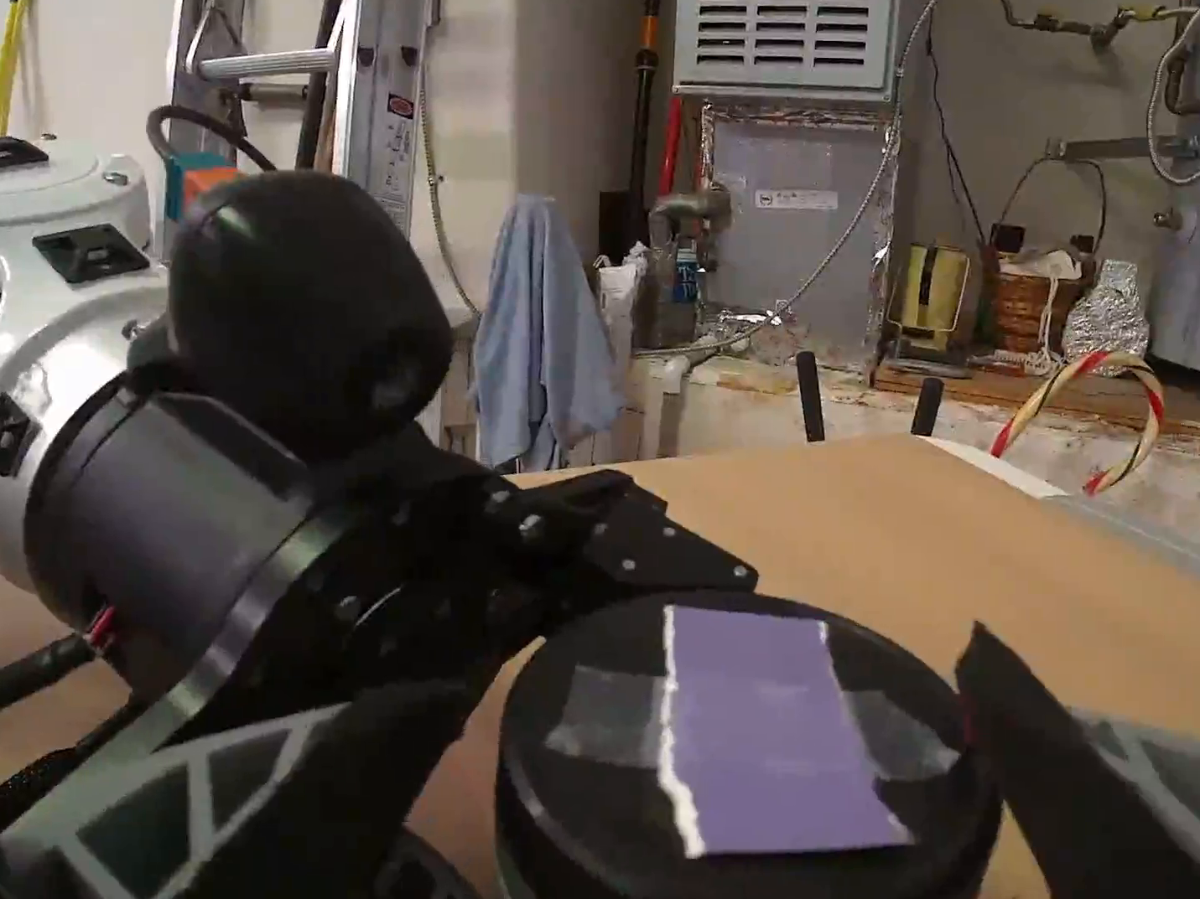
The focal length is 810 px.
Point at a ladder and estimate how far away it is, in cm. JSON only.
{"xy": [376, 41], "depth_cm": 105.1}
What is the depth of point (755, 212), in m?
1.482
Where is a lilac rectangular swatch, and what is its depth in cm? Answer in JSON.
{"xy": [763, 768], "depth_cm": 10.7}
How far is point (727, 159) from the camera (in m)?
1.463
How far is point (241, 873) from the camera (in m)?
0.068
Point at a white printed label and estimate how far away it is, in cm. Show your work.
Location: (763, 197)
Edge pixels: (754, 199), (838, 200)
Span in pixels = √((838 − 754)² + (200 − 199)²) = 84 px
True span ≈ 15.2 cm
Distance from the camera = focal length × true span ÷ span in pixels = 810 × 15.2 ÷ 84 = 146.6 cm
